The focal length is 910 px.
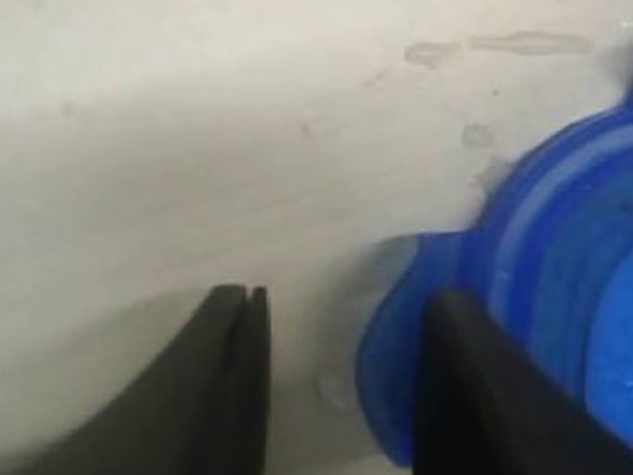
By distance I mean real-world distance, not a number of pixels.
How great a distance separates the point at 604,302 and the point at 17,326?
86 millimetres

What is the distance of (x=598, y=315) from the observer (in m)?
0.14

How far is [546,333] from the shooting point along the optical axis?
136 mm

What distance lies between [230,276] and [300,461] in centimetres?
3.0

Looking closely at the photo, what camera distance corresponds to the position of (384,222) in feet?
0.46

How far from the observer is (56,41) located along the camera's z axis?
0.13m

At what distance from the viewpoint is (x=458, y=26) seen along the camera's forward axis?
0.14 m

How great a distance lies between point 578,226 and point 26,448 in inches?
3.40

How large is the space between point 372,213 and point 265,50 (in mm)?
29

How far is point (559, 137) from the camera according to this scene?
137 mm

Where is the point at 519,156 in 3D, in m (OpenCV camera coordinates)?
(0.031, -0.013, 0.140)

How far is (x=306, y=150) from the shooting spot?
0.14 meters

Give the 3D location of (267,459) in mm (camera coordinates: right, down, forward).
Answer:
(-7, 33, 141)

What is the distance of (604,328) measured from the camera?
136 mm

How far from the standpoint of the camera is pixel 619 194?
13.5 cm

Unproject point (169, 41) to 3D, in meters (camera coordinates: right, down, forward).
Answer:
(-0.022, -0.029, 0.133)

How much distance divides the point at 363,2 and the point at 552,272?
49 mm
